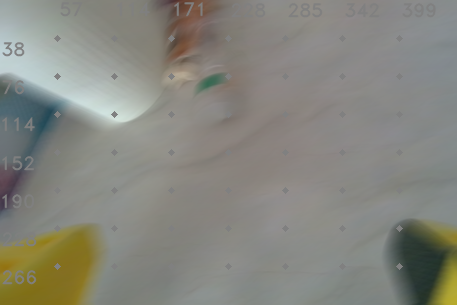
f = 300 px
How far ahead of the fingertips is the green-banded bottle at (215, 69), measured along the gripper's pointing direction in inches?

12.7

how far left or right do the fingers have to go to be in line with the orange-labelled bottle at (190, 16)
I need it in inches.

3.2 left

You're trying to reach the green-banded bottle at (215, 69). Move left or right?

left

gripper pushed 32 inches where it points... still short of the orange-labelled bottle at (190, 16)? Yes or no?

No.

